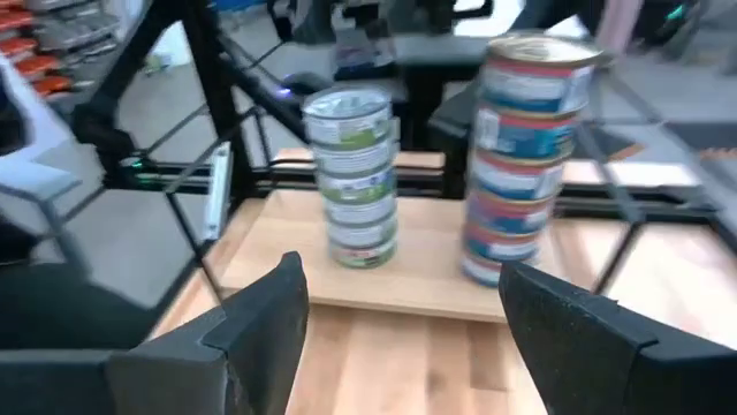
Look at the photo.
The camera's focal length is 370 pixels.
How far away from the fingertips is the can at [347, 113]? In inches, please. Leave out the unit.
=> 9.8
How far away from the fingertips is the green-labelled tin at [359, 190]? In inches, please. Leave out the unit.
=> 10.5
